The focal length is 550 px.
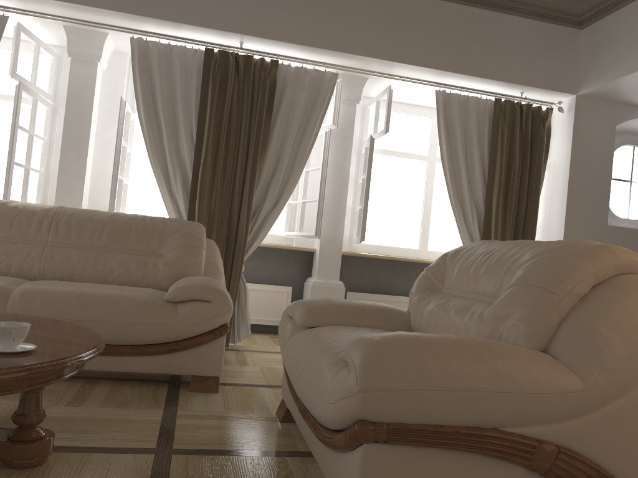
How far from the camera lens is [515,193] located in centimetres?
466

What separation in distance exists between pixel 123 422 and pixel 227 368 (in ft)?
3.85

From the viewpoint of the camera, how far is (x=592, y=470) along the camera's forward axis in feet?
4.94

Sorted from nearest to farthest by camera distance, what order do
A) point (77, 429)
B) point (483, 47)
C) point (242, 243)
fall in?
point (77, 429)
point (242, 243)
point (483, 47)

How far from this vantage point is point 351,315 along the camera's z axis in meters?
2.37

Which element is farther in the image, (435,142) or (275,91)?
(435,142)

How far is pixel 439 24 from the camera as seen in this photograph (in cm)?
437

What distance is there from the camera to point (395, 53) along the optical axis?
429 cm

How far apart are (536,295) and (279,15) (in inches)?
125

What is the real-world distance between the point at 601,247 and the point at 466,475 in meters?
0.84

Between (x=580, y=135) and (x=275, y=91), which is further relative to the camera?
(x=580, y=135)

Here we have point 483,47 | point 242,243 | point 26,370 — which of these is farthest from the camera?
point 483,47

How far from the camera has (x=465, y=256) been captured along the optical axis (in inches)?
90.8

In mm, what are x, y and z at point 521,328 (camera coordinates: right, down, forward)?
(614, 270, 1672)

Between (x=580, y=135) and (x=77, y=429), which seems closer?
(x=77, y=429)

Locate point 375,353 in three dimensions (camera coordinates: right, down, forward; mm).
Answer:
(146, 297, 1429)

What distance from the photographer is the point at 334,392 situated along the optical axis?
1.51m

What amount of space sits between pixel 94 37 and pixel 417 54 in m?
2.51

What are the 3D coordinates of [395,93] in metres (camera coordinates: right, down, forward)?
(0.70, -1.34, 5.08)

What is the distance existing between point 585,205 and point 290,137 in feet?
8.37

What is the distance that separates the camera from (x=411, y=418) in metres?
1.40

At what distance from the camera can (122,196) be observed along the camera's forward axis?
4.77 metres

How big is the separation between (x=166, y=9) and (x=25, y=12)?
96 centimetres
